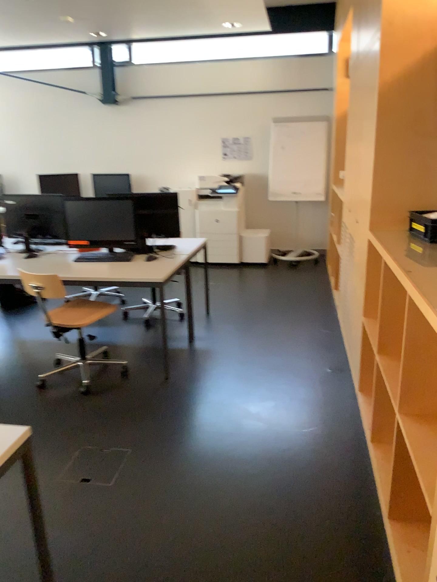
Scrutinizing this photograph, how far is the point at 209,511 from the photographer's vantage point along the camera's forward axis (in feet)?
6.96

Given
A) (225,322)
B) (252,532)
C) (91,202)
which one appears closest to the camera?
(252,532)

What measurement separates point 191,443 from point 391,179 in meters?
1.77

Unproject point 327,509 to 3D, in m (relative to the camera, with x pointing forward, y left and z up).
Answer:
(2.10, -0.48, -0.98)

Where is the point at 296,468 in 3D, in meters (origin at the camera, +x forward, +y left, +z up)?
(2.38, -0.38, -0.90)

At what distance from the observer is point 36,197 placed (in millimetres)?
4047

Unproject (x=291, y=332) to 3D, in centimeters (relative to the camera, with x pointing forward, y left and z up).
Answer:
(412, -63, -40)

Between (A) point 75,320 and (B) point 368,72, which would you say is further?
(A) point 75,320

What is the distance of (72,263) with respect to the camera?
3418 millimetres

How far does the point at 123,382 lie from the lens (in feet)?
10.7

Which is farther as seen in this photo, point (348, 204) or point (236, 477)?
point (348, 204)

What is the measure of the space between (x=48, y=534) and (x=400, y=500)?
1450mm

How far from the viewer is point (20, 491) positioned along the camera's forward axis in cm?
187

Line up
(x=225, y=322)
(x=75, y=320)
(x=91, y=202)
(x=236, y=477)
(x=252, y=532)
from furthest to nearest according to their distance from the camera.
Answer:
(x=225, y=322) → (x=91, y=202) → (x=75, y=320) → (x=236, y=477) → (x=252, y=532)

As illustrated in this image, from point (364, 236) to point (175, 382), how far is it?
61.1 inches

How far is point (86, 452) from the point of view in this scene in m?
2.55

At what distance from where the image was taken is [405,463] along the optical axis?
185cm

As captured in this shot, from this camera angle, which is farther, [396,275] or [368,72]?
[368,72]

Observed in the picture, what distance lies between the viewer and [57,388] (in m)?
3.11

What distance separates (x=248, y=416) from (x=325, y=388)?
61 centimetres

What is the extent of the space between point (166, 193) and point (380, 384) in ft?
8.44

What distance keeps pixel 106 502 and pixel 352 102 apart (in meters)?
2.36

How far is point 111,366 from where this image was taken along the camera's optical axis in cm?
338
